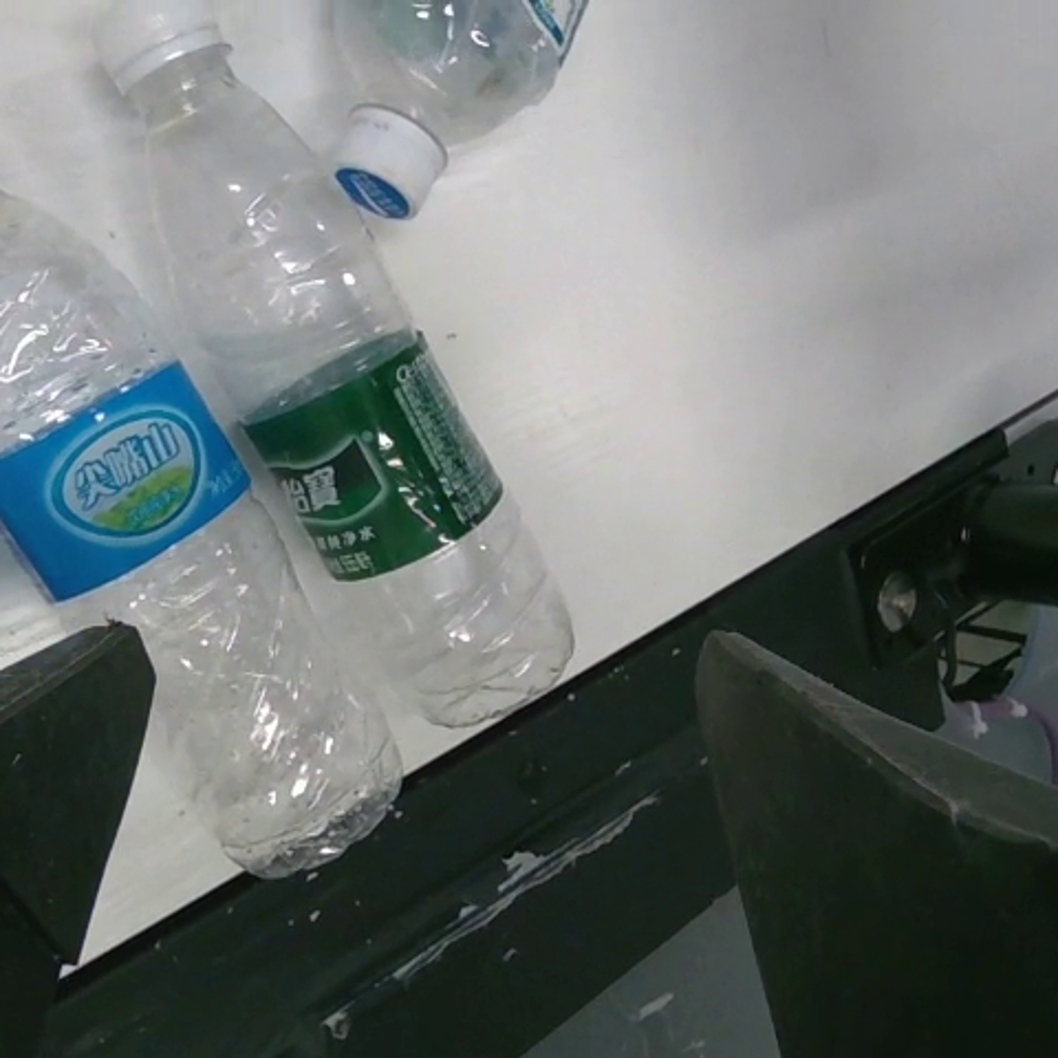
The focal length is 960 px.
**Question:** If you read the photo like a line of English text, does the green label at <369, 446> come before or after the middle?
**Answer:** before

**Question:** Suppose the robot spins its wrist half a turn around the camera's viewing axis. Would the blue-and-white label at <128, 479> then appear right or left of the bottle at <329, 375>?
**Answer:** right

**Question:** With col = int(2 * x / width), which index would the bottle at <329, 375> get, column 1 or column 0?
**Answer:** column 0

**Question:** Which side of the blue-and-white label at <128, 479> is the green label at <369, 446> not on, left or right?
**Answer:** left

